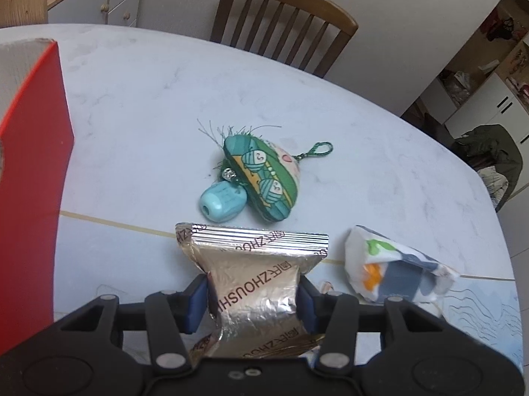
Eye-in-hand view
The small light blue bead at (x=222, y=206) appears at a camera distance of 20.9 centimetres.
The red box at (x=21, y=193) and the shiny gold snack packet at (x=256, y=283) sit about 13.8 centimetres from each other.
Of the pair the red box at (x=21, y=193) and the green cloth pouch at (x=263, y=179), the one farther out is the green cloth pouch.
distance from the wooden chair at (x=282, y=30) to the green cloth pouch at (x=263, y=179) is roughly 84.6 centimetres
